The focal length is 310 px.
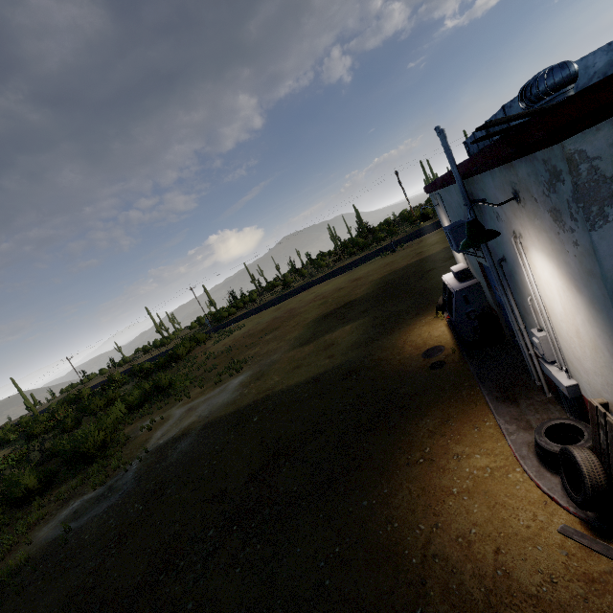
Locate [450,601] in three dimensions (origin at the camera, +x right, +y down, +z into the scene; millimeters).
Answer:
(1639, 3348, 3484)

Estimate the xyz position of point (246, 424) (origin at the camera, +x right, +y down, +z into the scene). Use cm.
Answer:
(-217, 429, 1112)

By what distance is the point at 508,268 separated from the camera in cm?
495

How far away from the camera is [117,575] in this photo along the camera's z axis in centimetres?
694

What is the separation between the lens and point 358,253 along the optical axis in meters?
45.1

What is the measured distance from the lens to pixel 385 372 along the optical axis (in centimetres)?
941

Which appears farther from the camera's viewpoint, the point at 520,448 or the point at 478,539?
the point at 520,448

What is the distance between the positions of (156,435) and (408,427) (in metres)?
13.9

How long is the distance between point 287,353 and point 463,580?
44.1ft

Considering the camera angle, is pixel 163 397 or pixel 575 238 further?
pixel 163 397

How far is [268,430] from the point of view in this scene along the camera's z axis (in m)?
9.82

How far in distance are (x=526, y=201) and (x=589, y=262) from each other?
1019mm

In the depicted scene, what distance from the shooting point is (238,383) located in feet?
53.8

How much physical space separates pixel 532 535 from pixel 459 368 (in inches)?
167

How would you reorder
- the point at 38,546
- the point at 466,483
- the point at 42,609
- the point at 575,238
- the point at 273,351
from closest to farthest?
the point at 575,238 → the point at 466,483 → the point at 42,609 → the point at 38,546 → the point at 273,351

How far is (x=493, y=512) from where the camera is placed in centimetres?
409

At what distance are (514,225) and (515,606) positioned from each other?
422 cm

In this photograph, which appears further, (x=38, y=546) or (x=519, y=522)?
(x=38, y=546)

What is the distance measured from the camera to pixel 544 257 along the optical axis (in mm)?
3416

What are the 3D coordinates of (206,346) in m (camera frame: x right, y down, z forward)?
(-11.41, 4.53, 34.94)

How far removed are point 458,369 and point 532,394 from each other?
2000 millimetres

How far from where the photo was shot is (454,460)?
517cm

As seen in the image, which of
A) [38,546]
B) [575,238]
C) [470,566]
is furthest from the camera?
[38,546]
